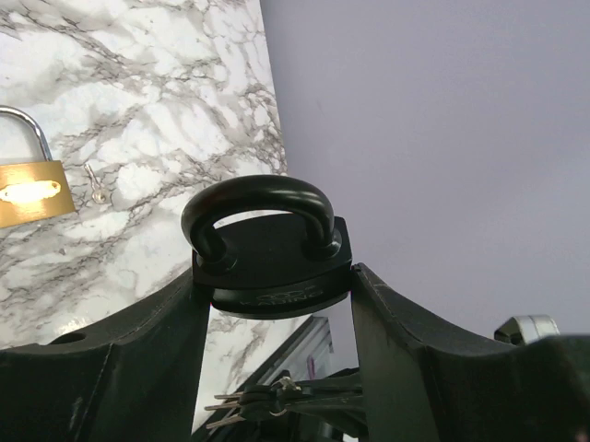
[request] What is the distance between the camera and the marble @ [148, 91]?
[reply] Seen from the camera, the marble @ [148, 91] lies at a depth of 45.4 centimetres.
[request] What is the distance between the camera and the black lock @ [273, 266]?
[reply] Seen from the camera, the black lock @ [273, 266] lies at a depth of 10.9 centimetres.
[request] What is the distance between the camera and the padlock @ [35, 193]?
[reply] Seen from the camera, the padlock @ [35, 193] lies at a depth of 31.3 centimetres.
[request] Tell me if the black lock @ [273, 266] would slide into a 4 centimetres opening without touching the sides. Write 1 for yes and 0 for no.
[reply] 0
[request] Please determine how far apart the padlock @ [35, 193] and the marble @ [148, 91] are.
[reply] The direct distance between the padlock @ [35, 193] and the marble @ [148, 91] works out to 20.5 centimetres.
